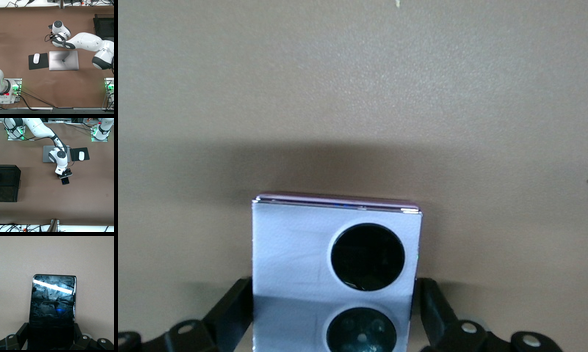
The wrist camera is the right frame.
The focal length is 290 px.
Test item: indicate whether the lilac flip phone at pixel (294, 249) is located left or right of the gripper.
For the lilac flip phone at pixel (294, 249), it's left.
